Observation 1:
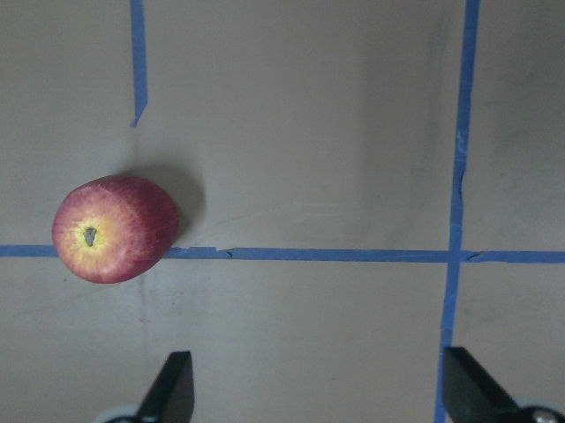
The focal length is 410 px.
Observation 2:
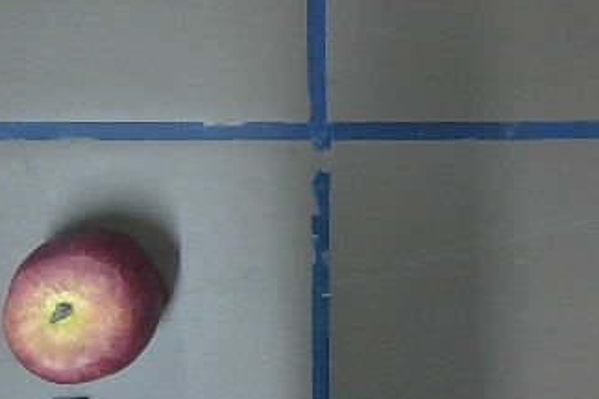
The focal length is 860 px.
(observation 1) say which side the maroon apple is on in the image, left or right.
left
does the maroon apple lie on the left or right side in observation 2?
left
